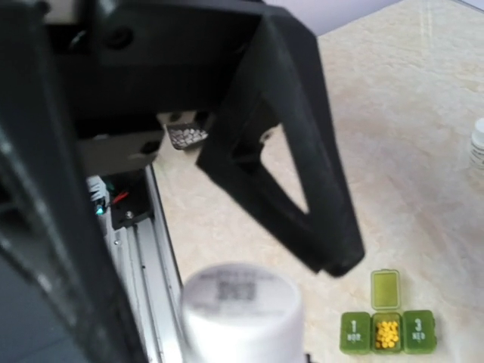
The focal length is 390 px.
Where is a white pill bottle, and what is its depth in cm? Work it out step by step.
Location: (243, 310)
Opposite edges: (180, 313), (303, 313)
Span in pixels = 303 - 180 = 123 px
Real span ≈ 2.4 cm
Distance from the camera = focal length · real span / span in pixels = 390 · 2.4 / 123 = 7.6 cm
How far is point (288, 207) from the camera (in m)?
0.126
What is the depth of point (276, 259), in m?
0.453
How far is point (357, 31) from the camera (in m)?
0.747
